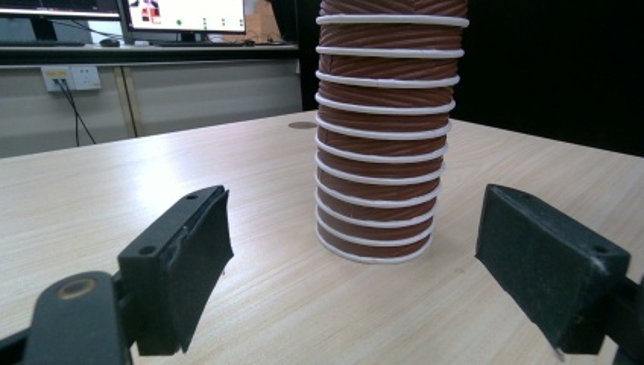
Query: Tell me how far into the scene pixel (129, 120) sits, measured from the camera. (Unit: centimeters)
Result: The depth is 144.0 cm.
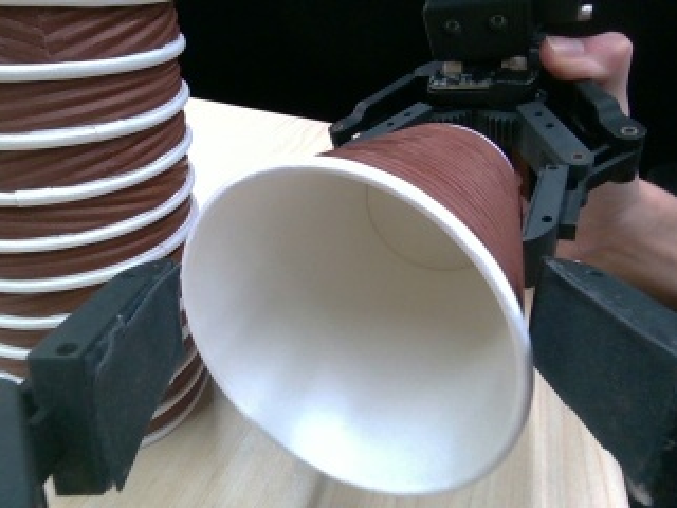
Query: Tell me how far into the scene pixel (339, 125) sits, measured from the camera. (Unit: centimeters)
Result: The depth is 22.1 cm.
